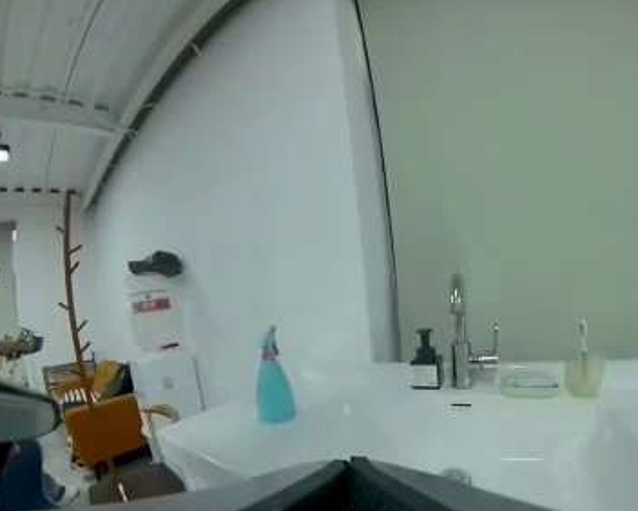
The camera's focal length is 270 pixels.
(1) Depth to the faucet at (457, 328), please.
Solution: Depth: 0.529 m.
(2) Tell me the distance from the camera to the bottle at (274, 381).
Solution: It's 0.529 m away.
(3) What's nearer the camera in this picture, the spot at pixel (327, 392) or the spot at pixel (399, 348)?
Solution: The spot at pixel (327, 392), by the look of it.
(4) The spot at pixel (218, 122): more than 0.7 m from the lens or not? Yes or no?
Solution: yes
